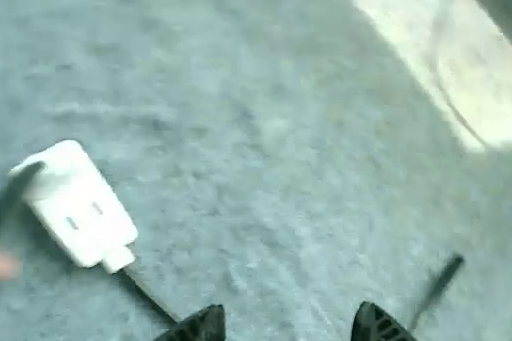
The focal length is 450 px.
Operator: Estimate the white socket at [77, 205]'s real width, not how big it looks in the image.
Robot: 3.1 centimeters
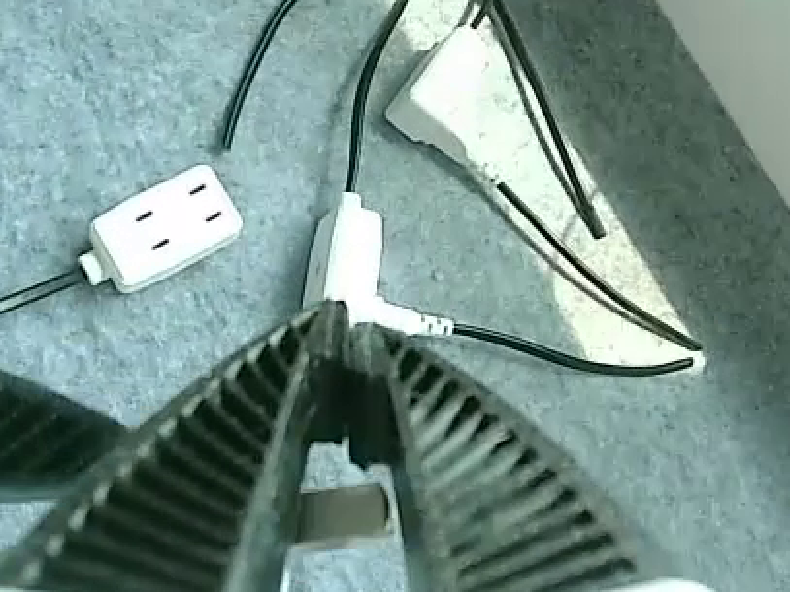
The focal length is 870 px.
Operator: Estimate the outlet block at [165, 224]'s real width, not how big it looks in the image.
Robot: 2.9 centimeters
